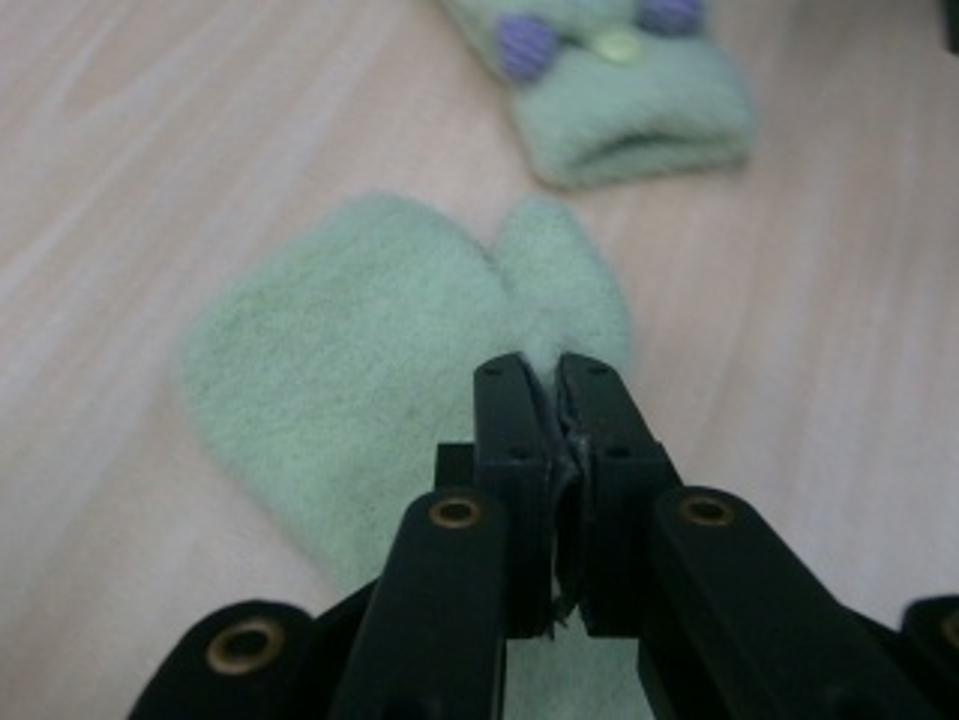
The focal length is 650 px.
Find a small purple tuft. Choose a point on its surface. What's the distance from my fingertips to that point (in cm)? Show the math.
Where the fingertips would meet: pixel (544, 403), depth ~ 11.4 cm
Small purple tuft: pixel (525, 37), depth ~ 15.9 cm
Forward = object depth - fingertip depth = 15.9 - 11.4 = 4.5 cm
Right of the fingertips ~ 0.0 cm
Down from the fingertips ~ -8.7 cm
Total distance = sqrt(forward**2 + right**2 + down**2) = sqrt(4.5**2 + 0.0**2 + (-8.7)**2) = 9.8 cm
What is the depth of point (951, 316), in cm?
16.1
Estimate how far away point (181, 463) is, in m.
0.14
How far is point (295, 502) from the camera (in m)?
0.11
